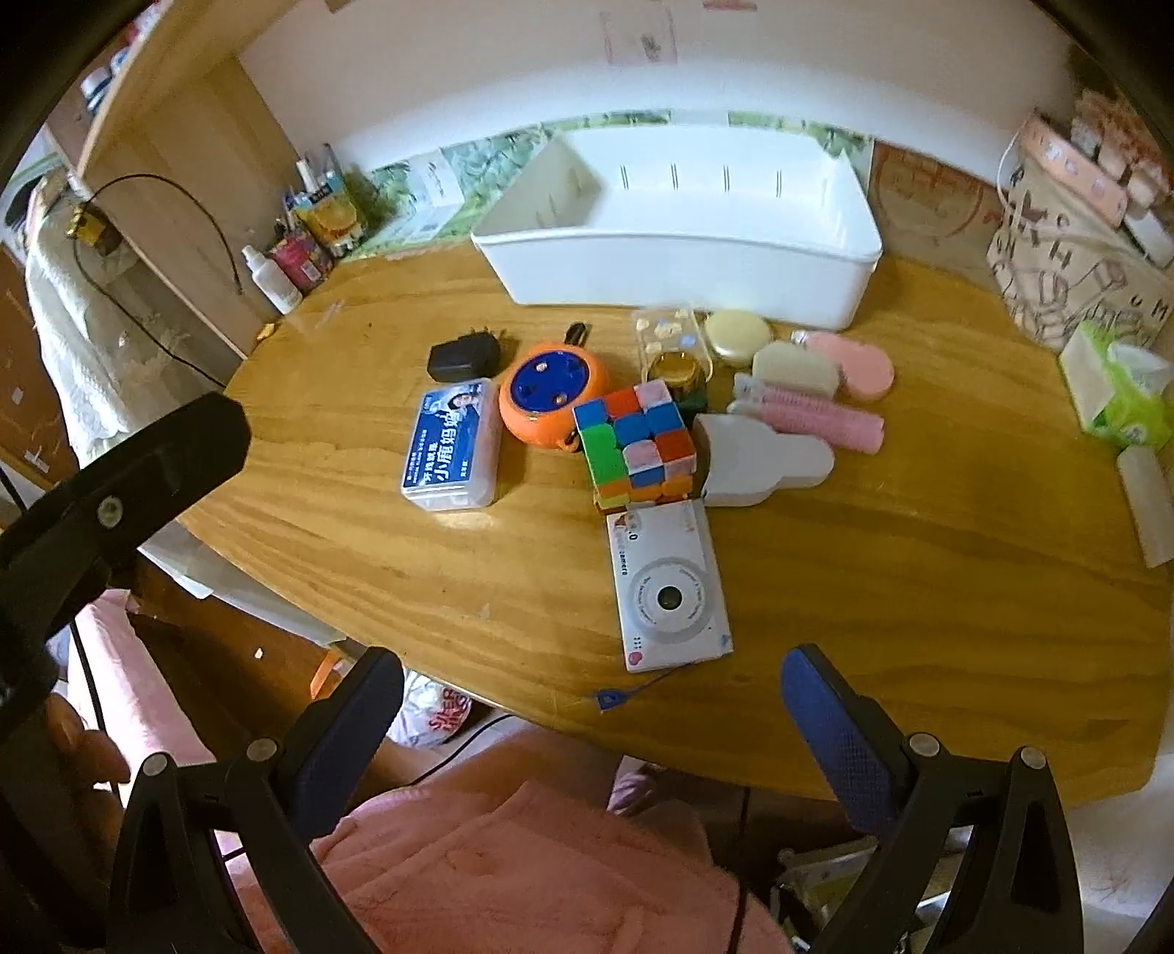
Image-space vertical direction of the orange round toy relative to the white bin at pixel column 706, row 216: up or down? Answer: Down
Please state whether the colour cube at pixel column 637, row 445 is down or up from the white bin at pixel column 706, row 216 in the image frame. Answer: Down
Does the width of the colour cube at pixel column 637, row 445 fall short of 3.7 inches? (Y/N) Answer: Y
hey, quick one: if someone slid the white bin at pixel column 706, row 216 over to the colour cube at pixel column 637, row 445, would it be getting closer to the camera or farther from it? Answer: Closer
